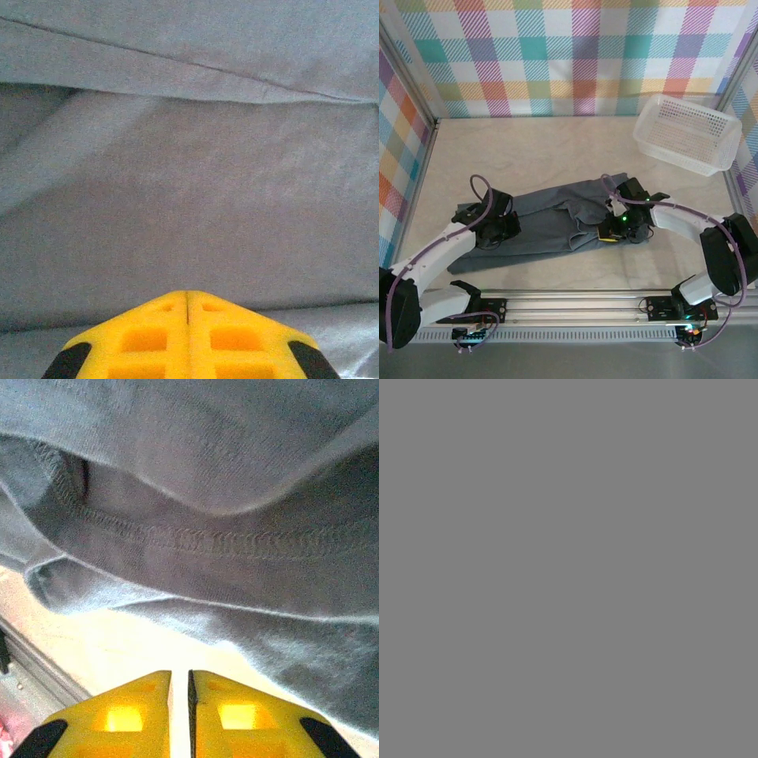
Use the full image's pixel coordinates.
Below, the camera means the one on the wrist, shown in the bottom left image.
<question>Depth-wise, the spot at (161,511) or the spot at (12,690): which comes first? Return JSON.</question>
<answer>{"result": "spot at (161,511)"}</answer>
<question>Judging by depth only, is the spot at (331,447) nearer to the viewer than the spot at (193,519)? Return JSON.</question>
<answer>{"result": true}</answer>
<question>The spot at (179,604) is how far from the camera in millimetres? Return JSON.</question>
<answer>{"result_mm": 119}</answer>
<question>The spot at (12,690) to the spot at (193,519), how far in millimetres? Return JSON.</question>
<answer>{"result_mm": 420}</answer>
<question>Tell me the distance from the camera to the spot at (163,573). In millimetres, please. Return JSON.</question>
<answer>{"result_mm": 104}</answer>
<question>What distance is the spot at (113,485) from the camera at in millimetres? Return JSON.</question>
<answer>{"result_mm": 108}</answer>
